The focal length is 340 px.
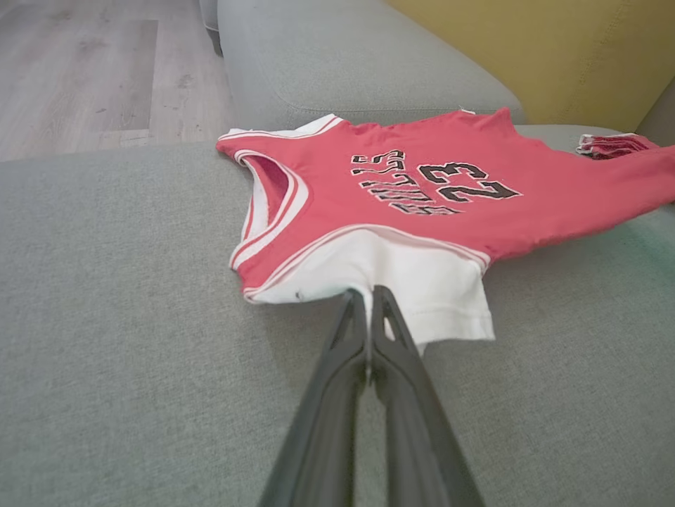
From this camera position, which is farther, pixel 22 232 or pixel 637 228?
pixel 637 228

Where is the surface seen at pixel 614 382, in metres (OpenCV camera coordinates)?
(0.203, 0.094, 0.227)

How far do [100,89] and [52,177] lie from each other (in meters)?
1.196

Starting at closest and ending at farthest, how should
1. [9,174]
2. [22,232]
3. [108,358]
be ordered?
[108,358]
[22,232]
[9,174]

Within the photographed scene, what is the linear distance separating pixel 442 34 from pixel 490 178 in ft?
2.885

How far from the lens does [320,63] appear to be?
0.653m

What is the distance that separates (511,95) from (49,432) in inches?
34.90

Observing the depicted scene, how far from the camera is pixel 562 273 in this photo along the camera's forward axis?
287 mm

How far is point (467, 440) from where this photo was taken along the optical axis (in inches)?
7.61

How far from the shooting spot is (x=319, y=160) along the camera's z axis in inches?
14.72

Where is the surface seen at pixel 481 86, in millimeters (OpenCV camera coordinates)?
(299, -346, 699)

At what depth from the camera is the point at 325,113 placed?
0.582 metres

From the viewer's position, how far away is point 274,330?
0.751 ft

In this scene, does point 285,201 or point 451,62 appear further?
point 451,62

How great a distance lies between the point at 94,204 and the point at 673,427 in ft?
1.601

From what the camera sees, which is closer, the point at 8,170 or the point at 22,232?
the point at 22,232

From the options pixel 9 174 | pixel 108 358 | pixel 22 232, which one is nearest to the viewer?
pixel 108 358

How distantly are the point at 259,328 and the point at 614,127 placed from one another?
3.038ft

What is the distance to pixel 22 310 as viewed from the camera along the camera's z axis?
23.0cm

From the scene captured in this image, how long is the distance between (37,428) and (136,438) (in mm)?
52

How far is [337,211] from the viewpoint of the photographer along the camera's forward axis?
0.929 feet

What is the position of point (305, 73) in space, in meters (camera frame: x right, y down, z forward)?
(-0.056, -0.320, 0.628)

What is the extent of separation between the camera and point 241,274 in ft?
0.811
